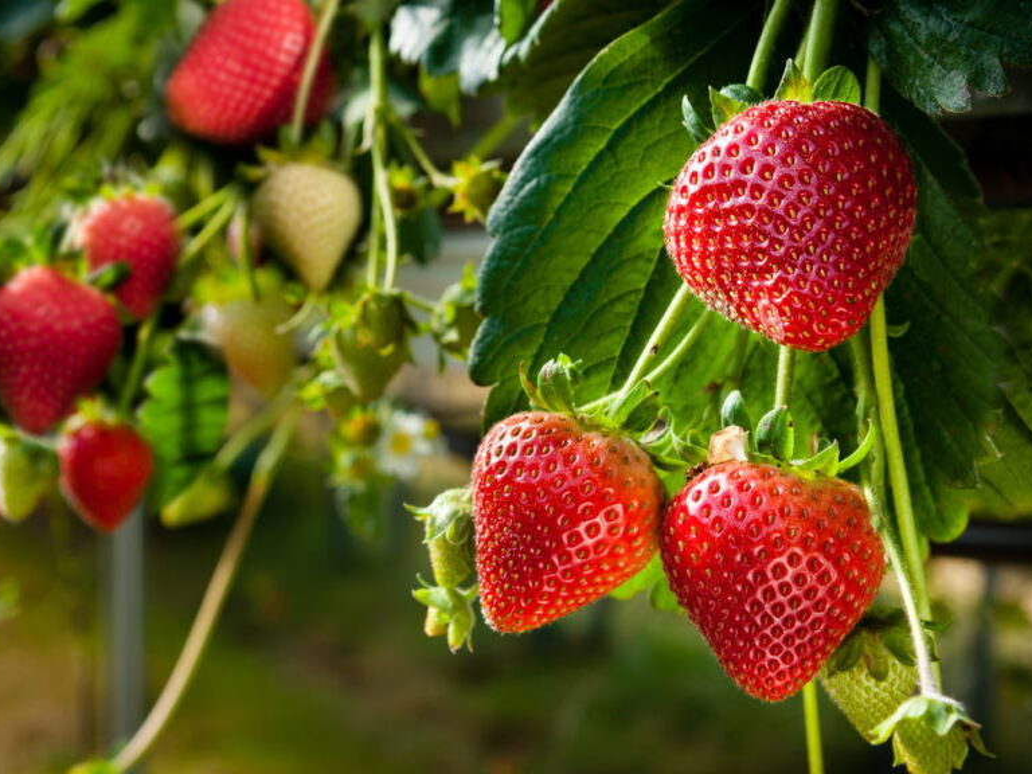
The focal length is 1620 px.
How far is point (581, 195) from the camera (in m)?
0.306
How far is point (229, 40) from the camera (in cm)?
41.5
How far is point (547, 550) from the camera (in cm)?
28.5
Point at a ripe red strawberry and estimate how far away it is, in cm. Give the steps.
Location: (793, 219)
Edges: (704, 301), (888, 128)
Size in pixels = √((888 - 704)² + (301 - 128)²) = 253 px
Physical size ≈ 4.1 cm
Depth = focal length · physical size / size in pixels = 1620 · 4.1 / 253 = 26.3 cm
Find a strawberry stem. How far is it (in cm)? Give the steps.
Location: (882, 512)
Edges: (855, 336), (926, 695)
Size in pixels = √((926 - 855)² + (695 - 336)²) = 366 px
Physical size ≈ 6.1 cm
Depth = focal length · physical size / size in pixels = 1620 · 6.1 / 366 = 27.0 cm
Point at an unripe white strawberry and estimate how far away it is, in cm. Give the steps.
Location: (308, 218)
Edges: (293, 163), (327, 285)
Size in pixels = √((327 - 293)² + (285 - 163)²) = 127 px
Physical size ≈ 3.1 cm
Depth = focal length · physical size / size in pixels = 1620 · 3.1 / 127 = 39.5 cm
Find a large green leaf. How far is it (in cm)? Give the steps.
Location: (183, 417)
Edges: (167, 503), (195, 344)
Size in pixels = √((195 - 167)² + (503 - 344)²) = 161 px
Physical size ≈ 4.5 cm
Depth = focal length · physical size / size in pixels = 1620 · 4.5 / 161 = 45.3 cm
